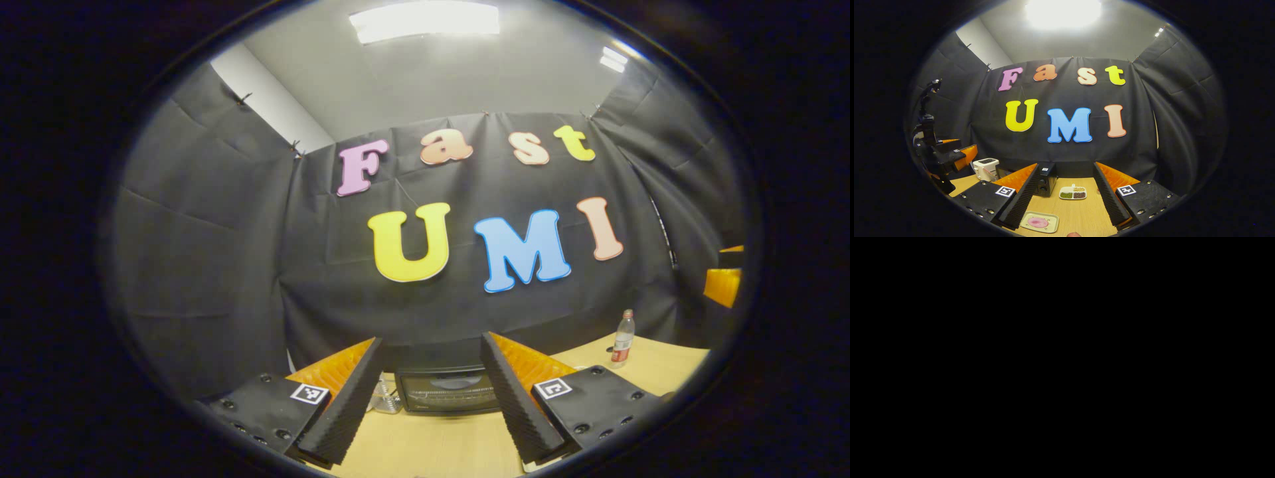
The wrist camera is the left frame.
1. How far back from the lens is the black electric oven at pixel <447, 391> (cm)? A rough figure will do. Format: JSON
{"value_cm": 39}
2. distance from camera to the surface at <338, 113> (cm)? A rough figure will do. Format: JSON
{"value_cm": 230}
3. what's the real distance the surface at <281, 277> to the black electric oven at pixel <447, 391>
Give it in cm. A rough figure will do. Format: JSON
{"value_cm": 88}
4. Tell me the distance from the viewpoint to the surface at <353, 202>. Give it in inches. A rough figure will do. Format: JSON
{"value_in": 38}
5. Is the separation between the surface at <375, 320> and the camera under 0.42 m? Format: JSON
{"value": false}
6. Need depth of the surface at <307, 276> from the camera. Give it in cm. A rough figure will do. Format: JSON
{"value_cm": 83}
